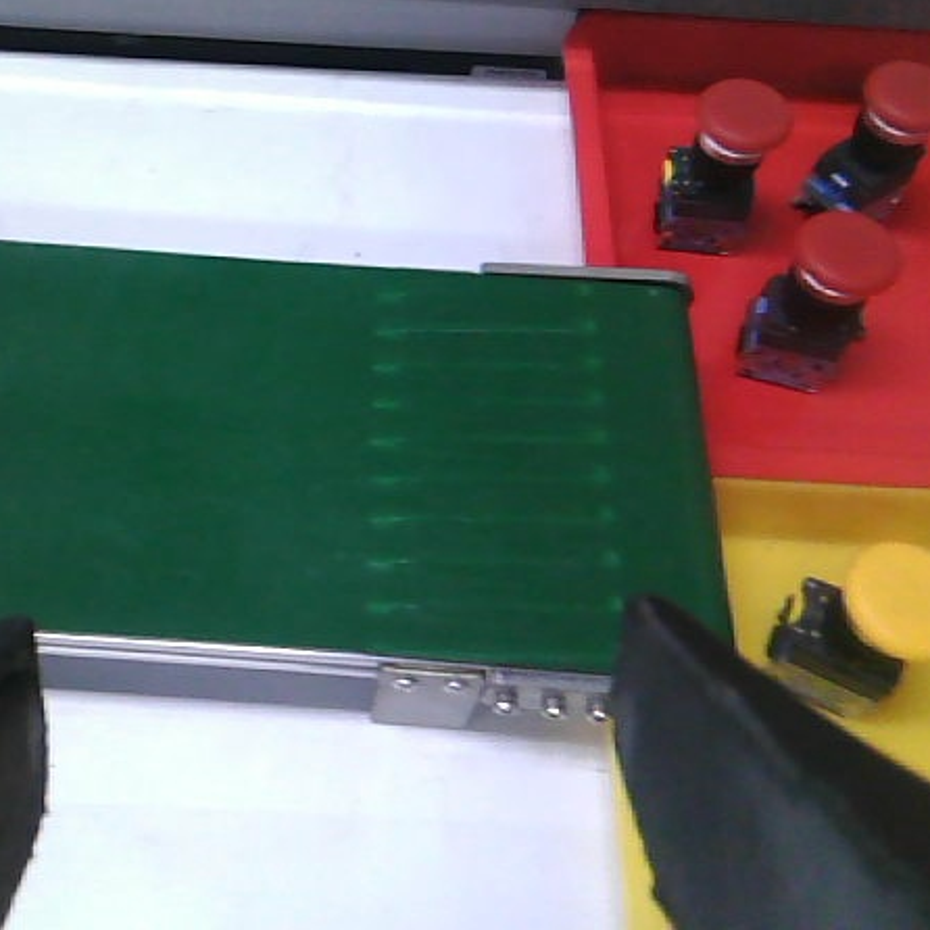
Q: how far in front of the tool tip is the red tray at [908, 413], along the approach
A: About 30.0 centimeters.
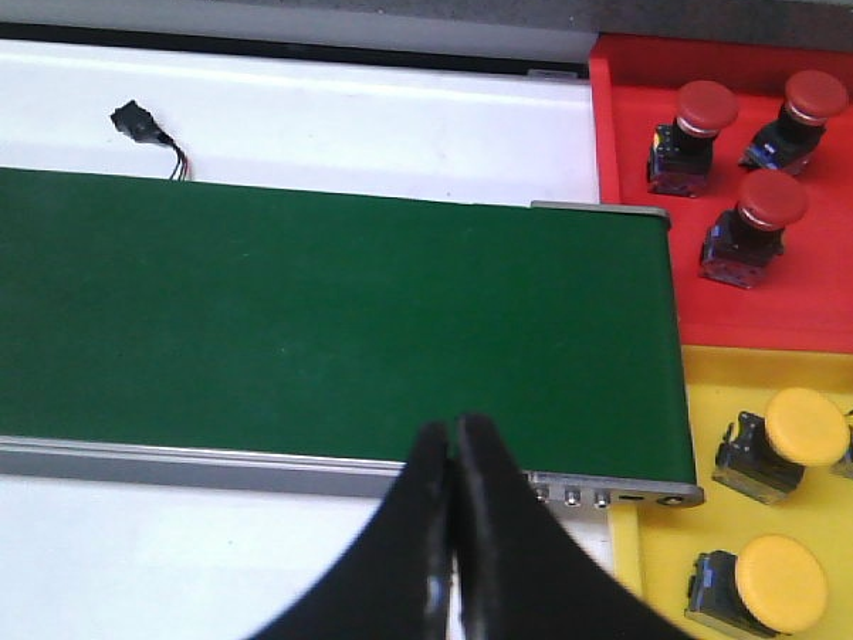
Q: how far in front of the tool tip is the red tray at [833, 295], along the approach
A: About 31.1 centimeters.
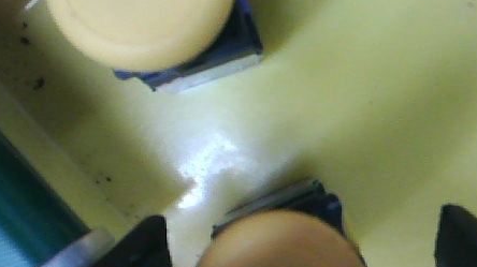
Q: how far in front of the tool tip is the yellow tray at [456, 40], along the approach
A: About 8.2 centimeters.
